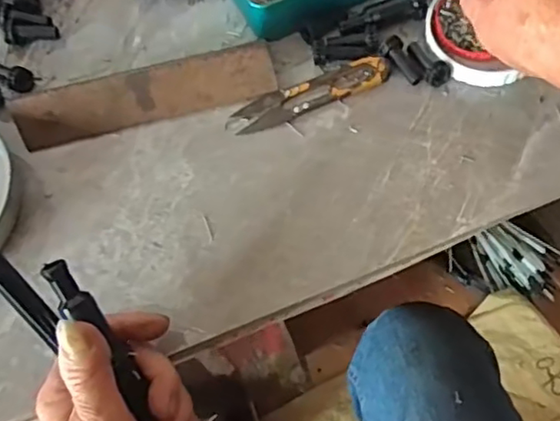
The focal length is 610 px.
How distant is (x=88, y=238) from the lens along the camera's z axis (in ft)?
1.39

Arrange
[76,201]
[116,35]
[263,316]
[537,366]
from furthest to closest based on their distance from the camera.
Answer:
[537,366] → [116,35] → [76,201] → [263,316]

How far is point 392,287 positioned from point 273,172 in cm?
81.8

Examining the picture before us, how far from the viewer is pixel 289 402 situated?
1112 mm

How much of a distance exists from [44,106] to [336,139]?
0.667 feet

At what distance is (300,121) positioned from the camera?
443mm

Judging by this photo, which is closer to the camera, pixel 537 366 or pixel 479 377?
pixel 479 377

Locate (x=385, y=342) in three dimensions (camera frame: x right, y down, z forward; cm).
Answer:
(10.2, 12.6, 56.6)

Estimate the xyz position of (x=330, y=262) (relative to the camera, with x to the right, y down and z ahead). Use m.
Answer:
(0.034, 0.035, 0.393)

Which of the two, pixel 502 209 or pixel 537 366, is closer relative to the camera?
pixel 502 209

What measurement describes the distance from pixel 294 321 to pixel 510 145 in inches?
30.50

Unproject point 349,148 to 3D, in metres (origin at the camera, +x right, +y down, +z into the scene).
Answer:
(0.050, -0.043, 0.430)

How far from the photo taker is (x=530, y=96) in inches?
16.94

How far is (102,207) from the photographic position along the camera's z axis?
434 millimetres

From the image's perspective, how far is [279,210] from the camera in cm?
41.2

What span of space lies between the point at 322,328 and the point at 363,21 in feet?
2.52

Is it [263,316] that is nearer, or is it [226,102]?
[263,316]

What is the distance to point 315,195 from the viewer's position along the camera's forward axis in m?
0.41

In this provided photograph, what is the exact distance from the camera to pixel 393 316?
0.57 metres

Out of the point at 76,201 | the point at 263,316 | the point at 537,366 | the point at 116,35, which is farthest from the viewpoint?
the point at 537,366

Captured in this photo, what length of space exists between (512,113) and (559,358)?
80.8 centimetres

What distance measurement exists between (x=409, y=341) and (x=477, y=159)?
20.4 centimetres

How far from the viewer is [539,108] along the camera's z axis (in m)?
0.42
